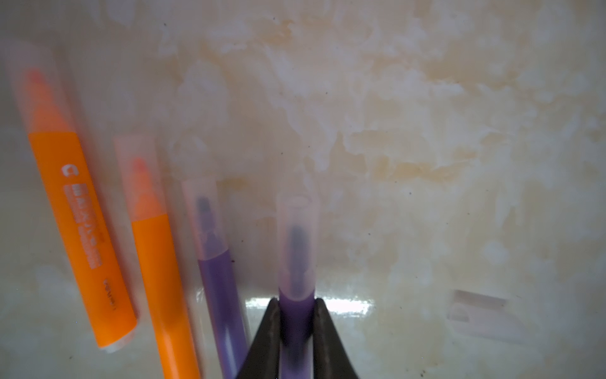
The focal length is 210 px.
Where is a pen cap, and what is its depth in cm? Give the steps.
Location: (205, 220)
Edge pixels: (197, 178), (213, 257)
Apparent size = sqrt((213 - 197)^2 + (257 - 178)^2) = 81 px
Actual size ≈ 3.8 cm
Depth = focal length * actual size / apparent size = 210 * 3.8 / 81 = 9.9 cm
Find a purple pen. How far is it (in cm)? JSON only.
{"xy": [213, 255], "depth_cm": 10.1}
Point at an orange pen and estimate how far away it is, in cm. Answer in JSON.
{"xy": [137, 161], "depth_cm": 10.3}
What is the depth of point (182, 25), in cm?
10.1
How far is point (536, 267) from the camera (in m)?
0.130
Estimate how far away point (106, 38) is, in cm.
9.9
